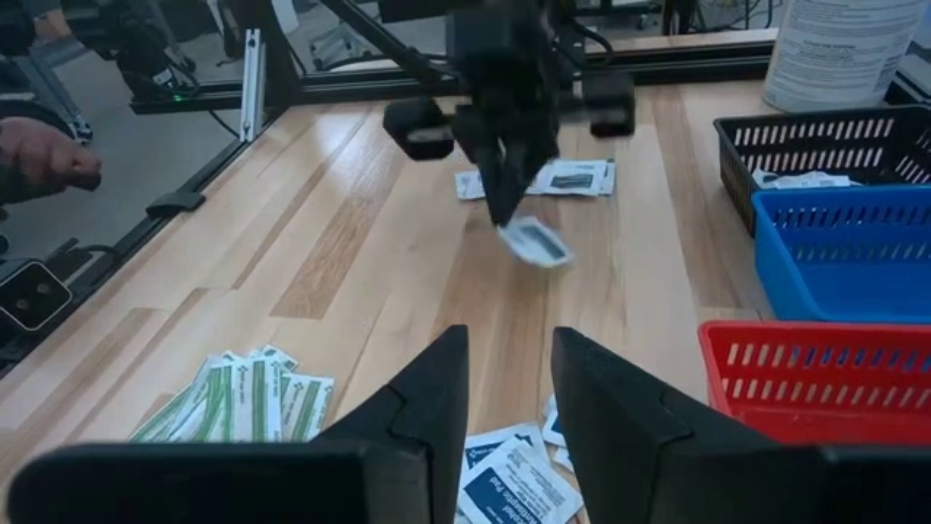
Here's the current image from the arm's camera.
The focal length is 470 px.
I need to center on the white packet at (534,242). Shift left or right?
right
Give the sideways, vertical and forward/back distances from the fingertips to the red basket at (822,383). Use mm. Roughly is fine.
right: 169 millimeters, down: 84 millimeters, forward: 103 millimeters
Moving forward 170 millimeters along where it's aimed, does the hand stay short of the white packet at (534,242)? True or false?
true
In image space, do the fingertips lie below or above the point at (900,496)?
above
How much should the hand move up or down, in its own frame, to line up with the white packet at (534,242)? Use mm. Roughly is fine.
down: 57 millimeters
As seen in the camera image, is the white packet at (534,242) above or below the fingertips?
above
